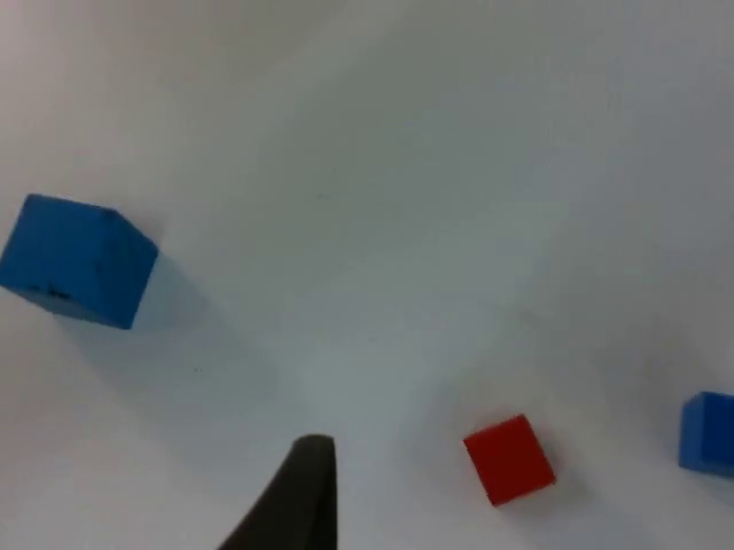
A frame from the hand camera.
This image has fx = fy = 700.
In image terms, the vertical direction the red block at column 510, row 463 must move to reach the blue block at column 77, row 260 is up.
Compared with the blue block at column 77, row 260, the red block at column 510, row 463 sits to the right in the photo.
